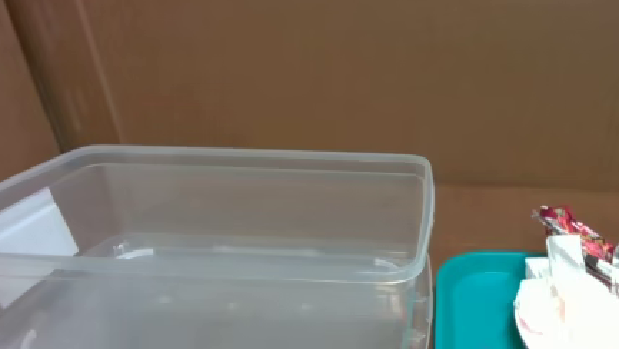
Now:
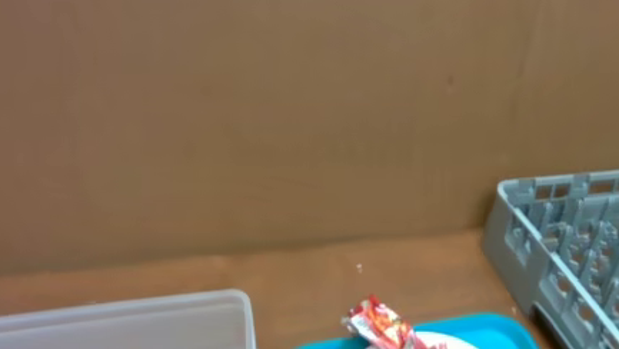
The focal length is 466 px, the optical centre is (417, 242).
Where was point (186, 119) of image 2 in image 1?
[389, 17]
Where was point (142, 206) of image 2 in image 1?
[330, 116]
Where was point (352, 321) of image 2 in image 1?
[544, 218]
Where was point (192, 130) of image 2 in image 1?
[392, 31]
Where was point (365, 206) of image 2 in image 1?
[557, 145]
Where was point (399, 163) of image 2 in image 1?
[606, 92]
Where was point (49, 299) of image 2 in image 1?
hidden
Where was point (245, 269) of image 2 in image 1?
hidden
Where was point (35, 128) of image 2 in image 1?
[258, 19]
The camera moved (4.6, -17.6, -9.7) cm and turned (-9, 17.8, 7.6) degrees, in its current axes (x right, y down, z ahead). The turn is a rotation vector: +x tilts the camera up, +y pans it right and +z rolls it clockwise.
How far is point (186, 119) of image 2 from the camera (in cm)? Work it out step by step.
In image 1: (389, 17)
Lens distortion: small
Corrected for the turn = (389, 17) rotated by (9, -17.8, -7.6) degrees = (183, -90)
Disparity in y = -90 − 119 = -209 px
Pixels from centre = -90 − 242 = -332 px
Depth = (focal length × move down − pixels from centre × move ahead) ÷ disparity = (466 × (-17.6) − (-332) × (-9.7)) ÷ (-209) = (-8201.6 − 3220.4) ÷ (-209) = -11422 ÷ (-209) = 54.7 cm
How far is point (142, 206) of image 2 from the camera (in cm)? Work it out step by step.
In image 1: (330, 116)
Lens distortion: small
Corrected for the turn = (330, 116) rotated by (9, -17.8, -7.6) degrees = (129, 37)
Disparity in y = 37 − 206 = -169 px
Pixels from centre = 37 − 242 = -205 px
Depth = (focal length × move down − pixels from centre × move ahead) ÷ disparity = (466 × (-17.6) − (-205) × (-9.7)) ÷ (-169) = (-8201.6 − 1988.5) ÷ (-169) = -10190.1 ÷ (-169) = 60.3 cm
